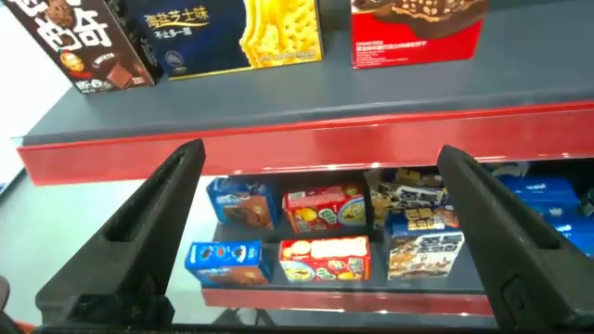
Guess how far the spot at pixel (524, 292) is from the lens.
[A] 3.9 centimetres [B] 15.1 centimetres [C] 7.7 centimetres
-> [C] 7.7 centimetres
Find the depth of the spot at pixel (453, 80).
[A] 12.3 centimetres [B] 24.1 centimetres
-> [B] 24.1 centimetres
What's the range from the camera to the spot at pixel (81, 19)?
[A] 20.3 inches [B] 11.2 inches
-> [B] 11.2 inches
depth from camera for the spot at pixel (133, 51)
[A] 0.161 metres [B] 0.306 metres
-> [B] 0.306 metres
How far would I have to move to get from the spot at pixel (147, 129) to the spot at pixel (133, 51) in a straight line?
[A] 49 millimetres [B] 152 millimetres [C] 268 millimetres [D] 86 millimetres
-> [D] 86 millimetres
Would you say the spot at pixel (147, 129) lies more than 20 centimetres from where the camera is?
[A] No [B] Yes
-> [B] Yes
